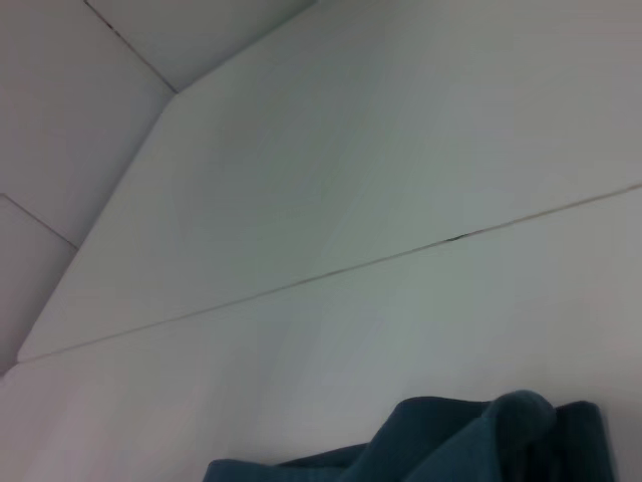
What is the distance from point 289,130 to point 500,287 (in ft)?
1.375

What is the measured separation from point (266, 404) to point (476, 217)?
197 mm

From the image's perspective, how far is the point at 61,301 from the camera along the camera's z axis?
86.8 cm

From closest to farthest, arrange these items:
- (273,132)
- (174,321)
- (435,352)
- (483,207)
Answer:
(435,352) → (483,207) → (174,321) → (273,132)

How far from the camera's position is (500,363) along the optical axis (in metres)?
0.330

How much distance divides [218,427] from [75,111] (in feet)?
2.509

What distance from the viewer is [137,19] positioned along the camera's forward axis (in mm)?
1071

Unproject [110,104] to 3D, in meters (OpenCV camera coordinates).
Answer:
(-0.384, -0.247, 1.091)

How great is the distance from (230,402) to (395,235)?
17.8cm

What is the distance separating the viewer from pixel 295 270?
0.519m

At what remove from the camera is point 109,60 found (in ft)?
3.607

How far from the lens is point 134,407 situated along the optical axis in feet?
1.803

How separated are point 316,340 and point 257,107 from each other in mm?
486

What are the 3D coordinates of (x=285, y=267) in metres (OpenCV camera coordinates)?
(-0.036, 0.021, 0.533)

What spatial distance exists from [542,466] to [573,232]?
0.473ft

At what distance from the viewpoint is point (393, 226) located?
1.536ft

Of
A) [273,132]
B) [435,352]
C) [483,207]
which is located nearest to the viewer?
[435,352]

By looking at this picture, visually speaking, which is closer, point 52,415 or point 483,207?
point 483,207

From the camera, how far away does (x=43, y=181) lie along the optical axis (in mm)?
976

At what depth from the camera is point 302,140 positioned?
2.228ft

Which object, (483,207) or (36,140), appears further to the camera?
(36,140)

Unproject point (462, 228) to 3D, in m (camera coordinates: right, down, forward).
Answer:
(0.094, -0.010, 0.418)

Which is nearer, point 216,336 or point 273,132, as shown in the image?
point 216,336
